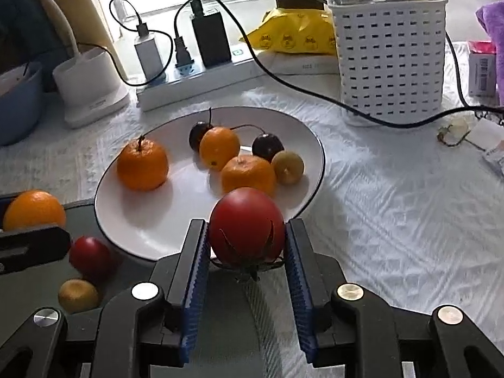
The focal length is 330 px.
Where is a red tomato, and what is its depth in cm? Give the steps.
Location: (247, 234)
Edge pixels: (208, 226), (284, 228)
Apparent span = √((284 - 208)² + (228 - 226)²) = 76 px
Actual span ≈ 2.7 cm
Depth = focal length × actual span / apparent span = 330 × 2.7 / 76 = 11.7 cm
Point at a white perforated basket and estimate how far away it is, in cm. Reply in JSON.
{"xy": [391, 57], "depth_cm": 25.0}
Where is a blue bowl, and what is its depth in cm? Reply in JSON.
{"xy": [0, 106], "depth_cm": 36.9}
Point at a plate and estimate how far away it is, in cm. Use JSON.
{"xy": [304, 139], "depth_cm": 26.0}
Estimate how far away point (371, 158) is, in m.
0.258
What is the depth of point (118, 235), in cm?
21.5
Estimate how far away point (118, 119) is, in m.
0.414
